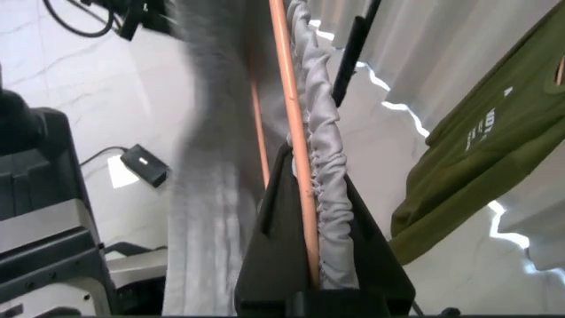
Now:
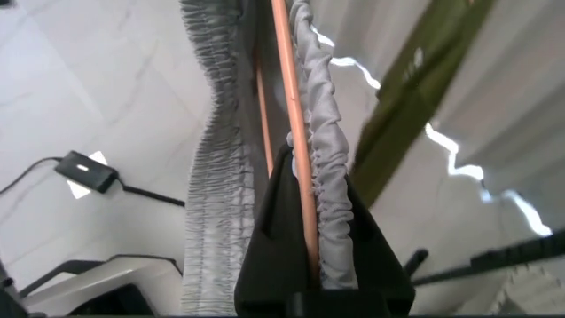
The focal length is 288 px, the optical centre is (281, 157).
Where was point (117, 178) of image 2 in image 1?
[169, 177]
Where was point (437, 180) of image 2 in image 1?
[477, 241]
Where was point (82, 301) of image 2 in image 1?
[127, 281]
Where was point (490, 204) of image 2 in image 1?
[534, 277]
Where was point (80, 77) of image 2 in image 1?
[155, 81]
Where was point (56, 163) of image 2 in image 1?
[121, 153]
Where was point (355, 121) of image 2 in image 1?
[400, 165]
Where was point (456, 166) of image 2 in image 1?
[499, 230]
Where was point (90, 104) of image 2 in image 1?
[160, 106]
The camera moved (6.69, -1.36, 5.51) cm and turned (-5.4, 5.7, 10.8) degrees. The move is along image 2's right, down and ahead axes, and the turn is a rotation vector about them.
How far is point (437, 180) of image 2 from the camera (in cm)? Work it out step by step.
Match in image 1: (477, 241)
Lens distortion: small
With the camera's turn undone = (477, 241) rotated by (5.4, -5.7, -10.8) degrees = (444, 176)
Disparity in x = 444 − 437 = 7 px, too small to triangulate
Depth ≈ 125.8 cm
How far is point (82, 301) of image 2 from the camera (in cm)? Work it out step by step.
Match in image 1: (127, 281)
Lens distortion: too large to triangulate
Depth ≈ 69.0 cm
